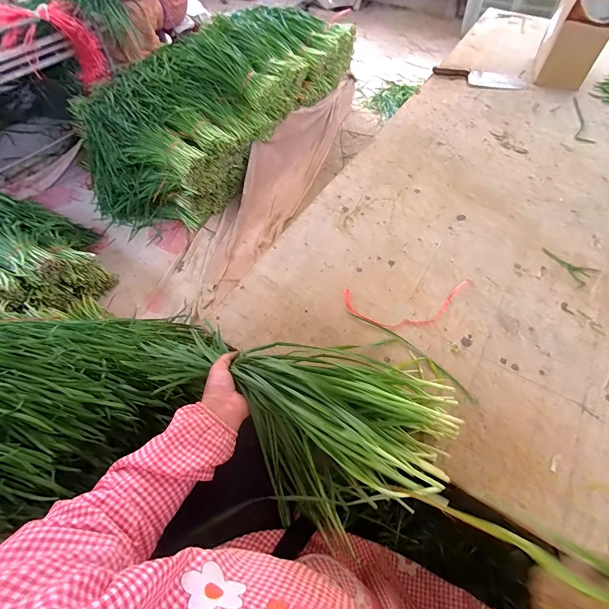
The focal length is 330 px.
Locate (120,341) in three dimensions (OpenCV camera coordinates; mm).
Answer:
(-417, 85, 747)

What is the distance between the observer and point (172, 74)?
1218 millimetres

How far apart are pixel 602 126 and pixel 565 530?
1064 mm

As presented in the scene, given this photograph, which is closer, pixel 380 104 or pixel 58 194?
pixel 58 194

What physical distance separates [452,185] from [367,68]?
1.659 m

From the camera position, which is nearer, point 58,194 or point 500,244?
point 500,244

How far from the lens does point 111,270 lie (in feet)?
3.797

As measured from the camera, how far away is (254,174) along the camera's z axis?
132.5 centimetres

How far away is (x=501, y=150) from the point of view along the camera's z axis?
884mm

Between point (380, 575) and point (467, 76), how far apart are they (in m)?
1.362

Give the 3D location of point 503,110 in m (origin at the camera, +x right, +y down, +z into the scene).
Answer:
(0.588, -0.574, 0.995)

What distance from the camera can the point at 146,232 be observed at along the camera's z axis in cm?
128.6

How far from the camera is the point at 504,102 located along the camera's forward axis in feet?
3.342

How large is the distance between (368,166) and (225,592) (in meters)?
0.869

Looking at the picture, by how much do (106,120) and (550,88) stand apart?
1481 mm

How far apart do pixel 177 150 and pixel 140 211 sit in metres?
0.325

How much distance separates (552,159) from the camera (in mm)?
856

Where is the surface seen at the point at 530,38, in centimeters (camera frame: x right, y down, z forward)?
(84.4, -99.4, 126.1)

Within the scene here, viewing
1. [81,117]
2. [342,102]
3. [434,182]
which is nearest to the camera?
[434,182]

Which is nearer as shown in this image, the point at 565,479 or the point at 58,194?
the point at 565,479

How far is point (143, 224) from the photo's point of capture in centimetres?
130.1

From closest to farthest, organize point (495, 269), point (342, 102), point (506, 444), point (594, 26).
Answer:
point (506, 444) → point (495, 269) → point (594, 26) → point (342, 102)

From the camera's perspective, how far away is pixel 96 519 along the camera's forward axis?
0.306 meters
